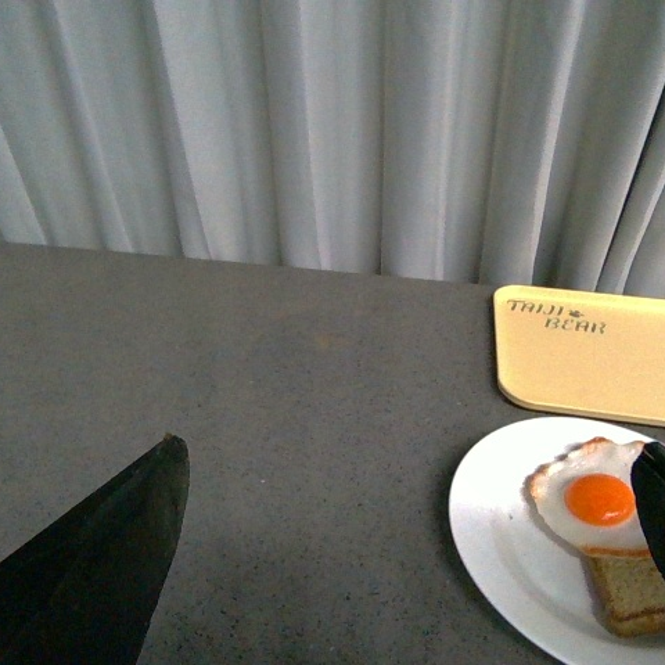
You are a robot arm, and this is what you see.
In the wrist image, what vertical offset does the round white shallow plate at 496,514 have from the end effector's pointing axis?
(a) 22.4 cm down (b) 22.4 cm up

a

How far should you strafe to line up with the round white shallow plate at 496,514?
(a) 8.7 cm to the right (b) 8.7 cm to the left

a

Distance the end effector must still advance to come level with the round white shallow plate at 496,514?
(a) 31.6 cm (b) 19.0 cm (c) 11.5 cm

b

